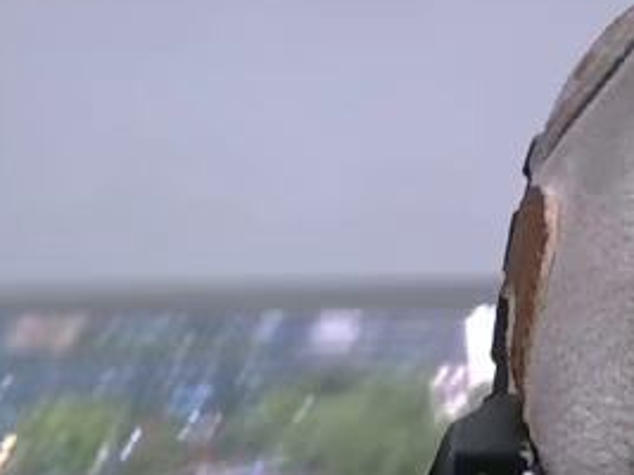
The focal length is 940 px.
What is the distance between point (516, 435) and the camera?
7.7 centimetres

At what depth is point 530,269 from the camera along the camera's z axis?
0.274 feet

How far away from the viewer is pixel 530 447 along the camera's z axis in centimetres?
7.5

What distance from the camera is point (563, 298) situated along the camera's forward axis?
7.5cm

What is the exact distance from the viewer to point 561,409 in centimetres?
7.3

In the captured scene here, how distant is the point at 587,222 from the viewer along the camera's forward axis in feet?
0.25
